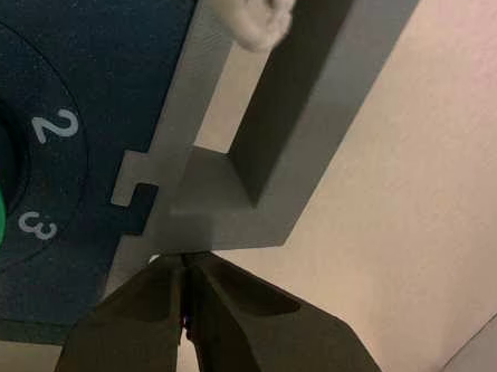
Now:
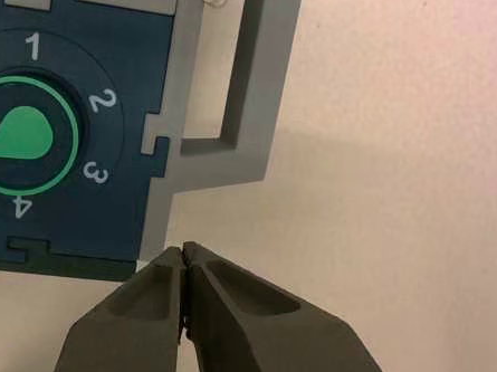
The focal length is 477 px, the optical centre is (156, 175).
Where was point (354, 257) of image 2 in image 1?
[394, 171]
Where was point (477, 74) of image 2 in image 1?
out of view
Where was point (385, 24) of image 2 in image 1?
out of view
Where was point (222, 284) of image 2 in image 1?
on the gripper
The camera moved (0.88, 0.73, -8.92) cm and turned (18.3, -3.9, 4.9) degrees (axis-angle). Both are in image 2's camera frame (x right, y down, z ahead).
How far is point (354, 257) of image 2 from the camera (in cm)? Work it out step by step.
In image 1: (394, 171)
Lens distortion: small
Without the rotation = (394, 171) rotated by (-18.3, 3.9, -4.9) degrees = (453, 307)
Shift in x = 453 − 354 = 99 px
Pixels from centre = 453 − 156 = 297 px
Depth = (focal length × move right − pixels from centre × move ahead) / shift = (477 × 0.88 − 297 × (-8.92)) / 99 = (419.76 − (-2649.24)) / 99 = 3069 / 99 = 31.0 cm
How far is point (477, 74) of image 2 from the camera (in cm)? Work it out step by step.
In image 1: out of view, so can't triangulate
Depth ≈ 28.5 cm
